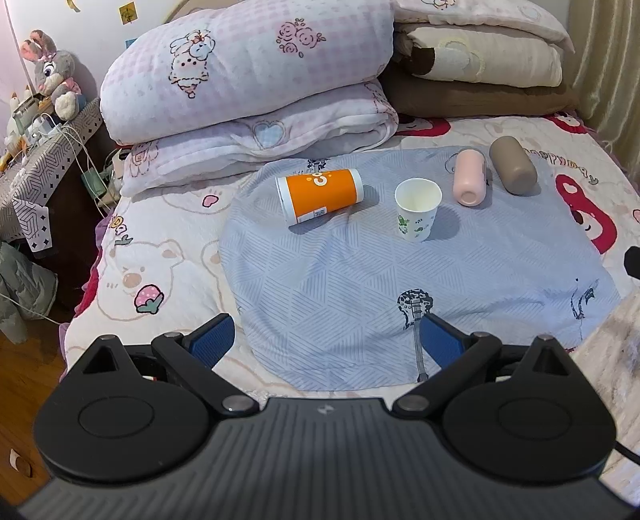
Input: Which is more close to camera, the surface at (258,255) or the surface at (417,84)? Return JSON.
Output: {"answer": "surface at (258,255)"}
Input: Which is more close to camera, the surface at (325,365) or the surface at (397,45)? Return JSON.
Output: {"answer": "surface at (325,365)"}
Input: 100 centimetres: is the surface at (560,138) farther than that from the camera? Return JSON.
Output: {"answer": false}
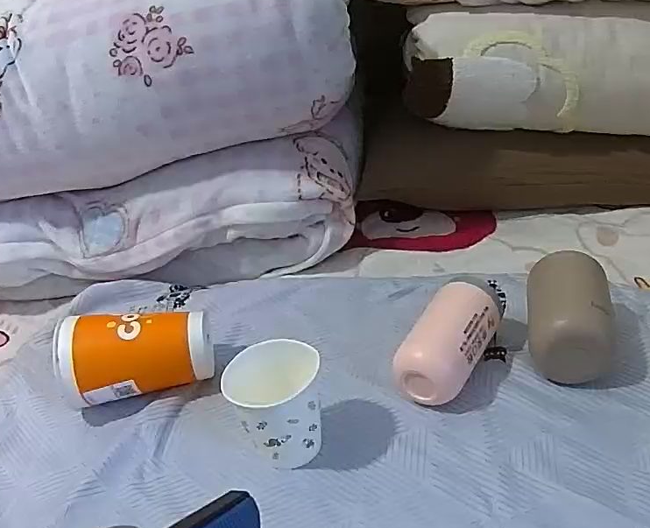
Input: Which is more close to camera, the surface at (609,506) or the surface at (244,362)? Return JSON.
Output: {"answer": "surface at (609,506)"}
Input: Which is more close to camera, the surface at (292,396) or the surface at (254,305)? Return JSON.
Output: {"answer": "surface at (292,396)"}
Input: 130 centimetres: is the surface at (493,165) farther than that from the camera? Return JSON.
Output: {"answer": false}
